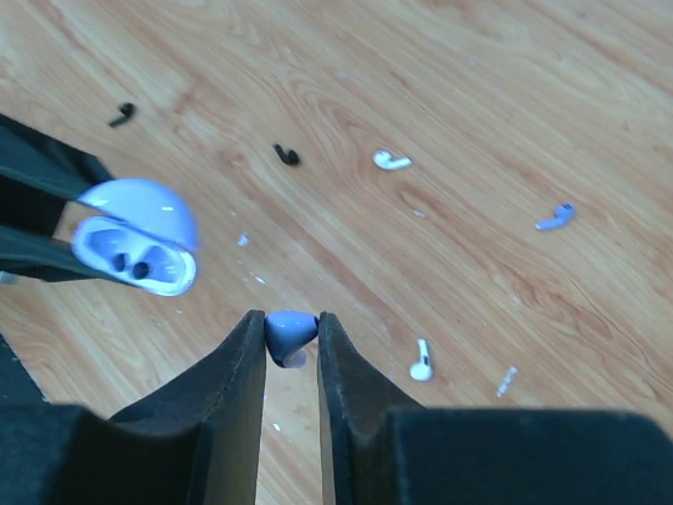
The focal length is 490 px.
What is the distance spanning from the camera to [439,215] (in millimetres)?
430

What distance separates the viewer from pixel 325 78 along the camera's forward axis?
1.585 ft

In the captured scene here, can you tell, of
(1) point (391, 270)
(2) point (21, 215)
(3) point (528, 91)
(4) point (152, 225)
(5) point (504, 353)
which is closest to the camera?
(4) point (152, 225)

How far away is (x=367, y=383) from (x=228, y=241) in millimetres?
370

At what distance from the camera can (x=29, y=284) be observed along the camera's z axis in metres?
0.450

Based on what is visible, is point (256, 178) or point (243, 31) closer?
point (256, 178)

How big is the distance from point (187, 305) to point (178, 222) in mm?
272

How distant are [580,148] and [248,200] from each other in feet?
0.987

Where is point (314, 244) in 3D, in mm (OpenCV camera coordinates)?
(-20, -7, 434)

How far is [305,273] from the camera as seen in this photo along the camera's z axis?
427mm

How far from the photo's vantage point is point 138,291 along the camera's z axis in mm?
438

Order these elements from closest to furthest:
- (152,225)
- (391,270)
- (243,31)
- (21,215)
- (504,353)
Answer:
1. (152,225)
2. (21,215)
3. (504,353)
4. (391,270)
5. (243,31)

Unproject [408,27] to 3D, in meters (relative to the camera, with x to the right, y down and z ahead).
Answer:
(0.072, -0.225, 0.490)

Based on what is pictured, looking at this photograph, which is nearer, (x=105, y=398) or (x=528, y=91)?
(x=105, y=398)

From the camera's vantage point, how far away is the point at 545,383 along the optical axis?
0.381 meters

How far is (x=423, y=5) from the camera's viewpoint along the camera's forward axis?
497 millimetres

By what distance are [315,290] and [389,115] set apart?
18.2 cm

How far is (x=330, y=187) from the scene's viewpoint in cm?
44.9

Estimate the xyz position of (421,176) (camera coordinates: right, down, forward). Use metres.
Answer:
(0.076, -0.069, 0.443)

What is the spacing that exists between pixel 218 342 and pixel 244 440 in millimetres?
339

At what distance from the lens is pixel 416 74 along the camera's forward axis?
1.556 ft

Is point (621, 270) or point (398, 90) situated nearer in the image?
point (621, 270)

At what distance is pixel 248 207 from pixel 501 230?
0.227 meters
